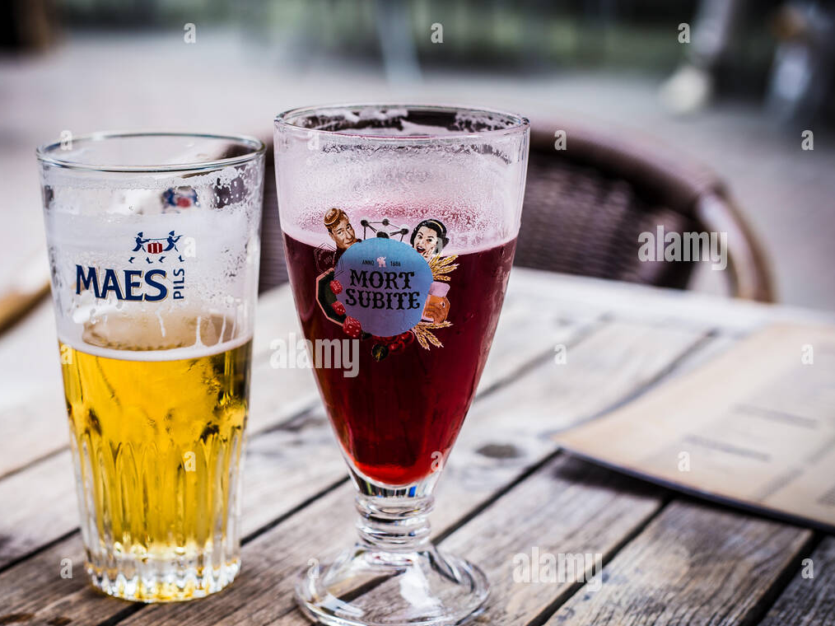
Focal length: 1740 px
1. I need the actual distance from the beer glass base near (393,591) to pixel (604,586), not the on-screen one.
72 millimeters.
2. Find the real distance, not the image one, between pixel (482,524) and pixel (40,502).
163 millimeters.
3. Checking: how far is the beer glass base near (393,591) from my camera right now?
575 millimeters.
